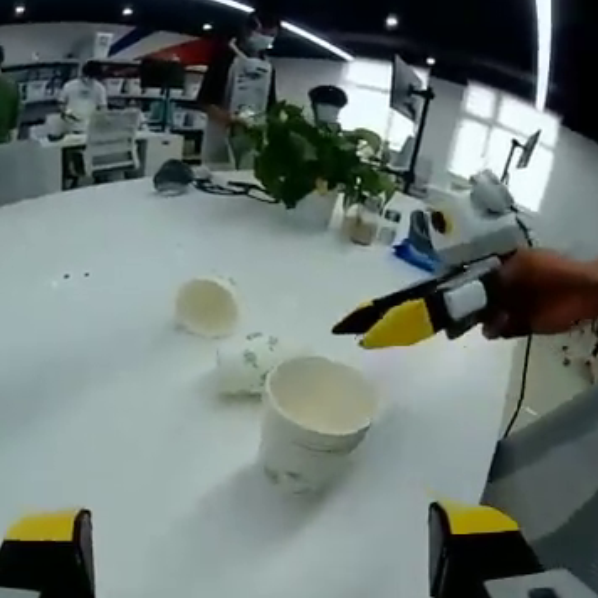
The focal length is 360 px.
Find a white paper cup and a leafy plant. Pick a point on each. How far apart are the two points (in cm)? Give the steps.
White paper cup: at (321, 403), depth ≈ 24.5 cm
Leafy plant: at (306, 157), depth ≈ 67.4 cm
Gap in the image plane ≈ 44.2 cm
Depth gap = 67.4 - 24.5 = 42.9 cm
Total distance = sqrt(gap in the image plane^2 + depth gap^2) = sqrt(44.2^2 + 42.9^2) = 61.6 cm
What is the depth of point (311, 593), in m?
0.204
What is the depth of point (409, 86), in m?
1.628
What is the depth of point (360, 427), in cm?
20.0
